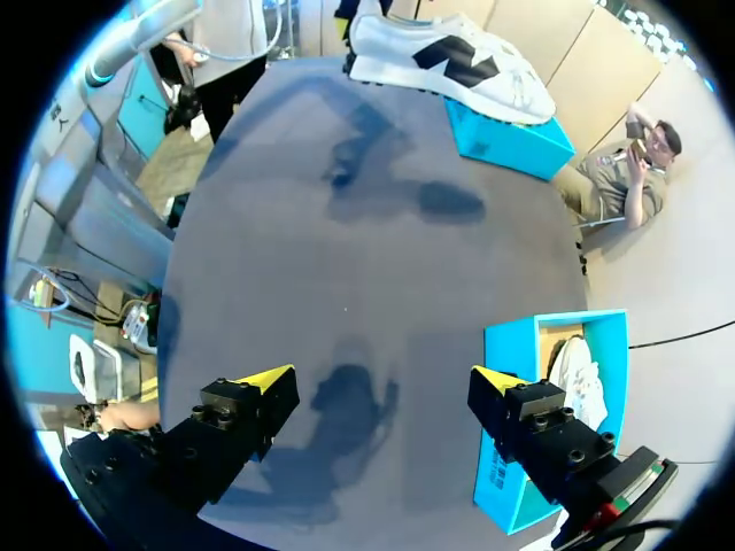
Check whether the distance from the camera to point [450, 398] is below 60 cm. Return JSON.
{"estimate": true}
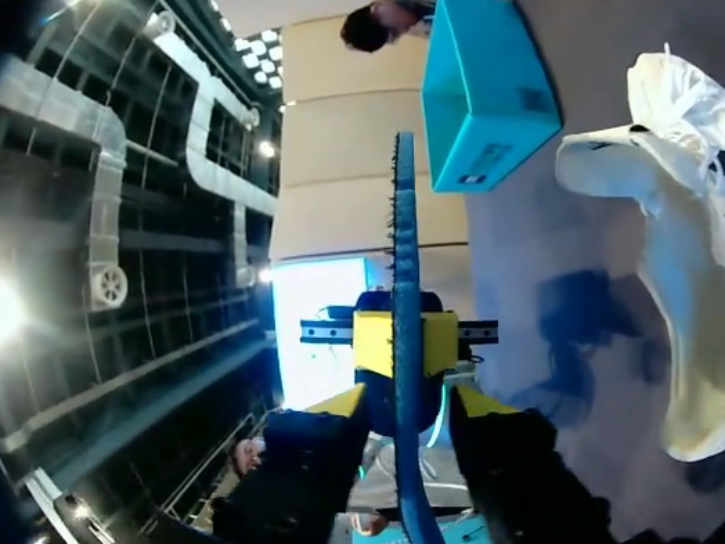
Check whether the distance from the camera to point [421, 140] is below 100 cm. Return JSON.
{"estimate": false}
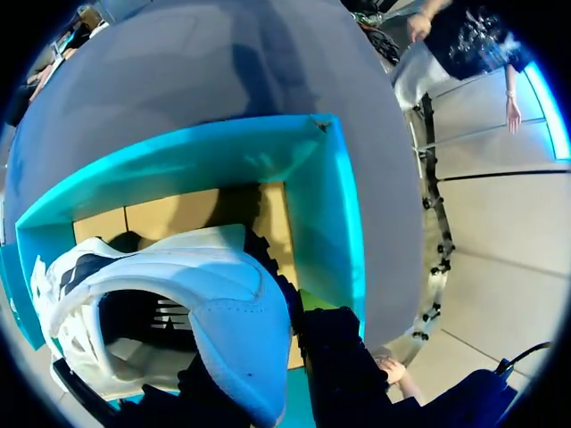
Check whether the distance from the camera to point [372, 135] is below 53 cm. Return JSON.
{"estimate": true}
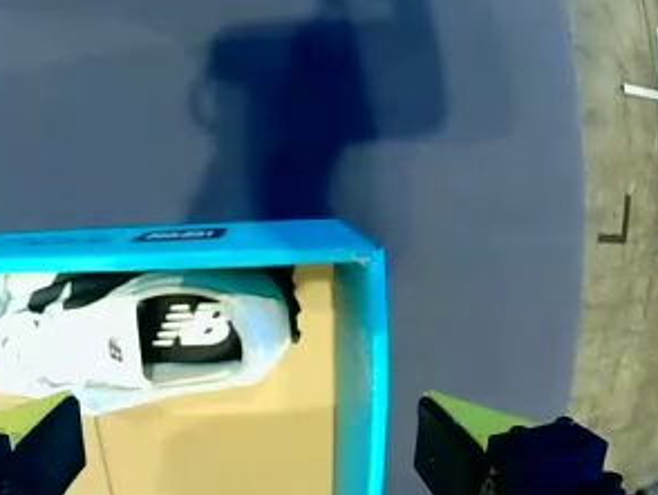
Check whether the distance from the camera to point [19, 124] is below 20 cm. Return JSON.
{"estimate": false}
